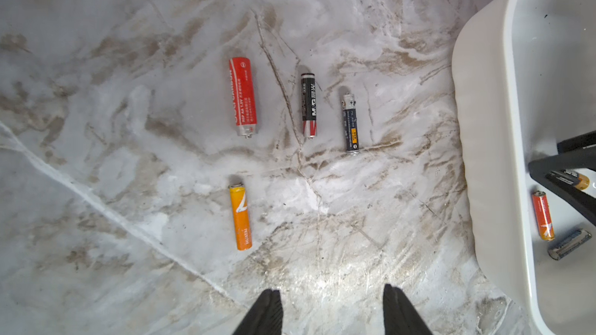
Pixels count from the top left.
How distant is the red battery near (240, 70) from the gripper fingertips? Use cm. Return JSON.

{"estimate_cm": 13.9}

Report the distance the orange battery near (238, 193) lies ahead of the fingertips along the gripper's heading. Use cm. Return JSON.

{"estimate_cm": 8.4}

Is the small dark battery near (349, 102) less than 5.3 centimeters from the gripper's fingertips? Return JSON.

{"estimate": false}

Am I to the right of the orange battery near (238, 193), meaning I should slide left? Return JSON.

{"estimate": true}

